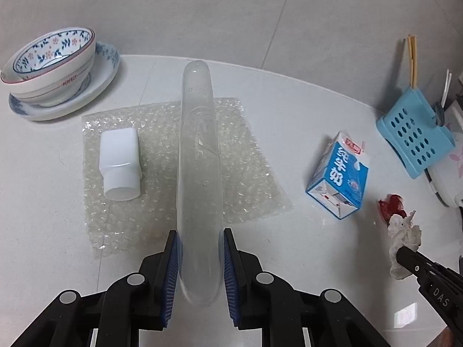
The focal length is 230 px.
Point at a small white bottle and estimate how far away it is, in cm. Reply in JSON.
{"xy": [120, 163], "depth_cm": 20.1}
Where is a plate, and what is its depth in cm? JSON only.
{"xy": [105, 74], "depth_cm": 29.1}
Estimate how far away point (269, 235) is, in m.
0.232
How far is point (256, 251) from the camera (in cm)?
22.3
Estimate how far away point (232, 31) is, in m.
0.302
